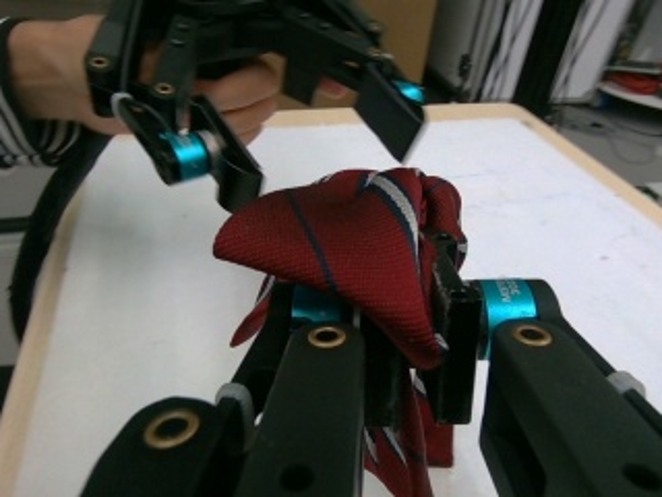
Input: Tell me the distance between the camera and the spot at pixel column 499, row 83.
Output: 131.6 cm.
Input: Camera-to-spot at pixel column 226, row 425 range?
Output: 5.7 cm.
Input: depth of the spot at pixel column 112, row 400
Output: 24.6 cm.
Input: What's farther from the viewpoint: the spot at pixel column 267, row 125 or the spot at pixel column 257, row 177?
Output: The spot at pixel column 267, row 125.
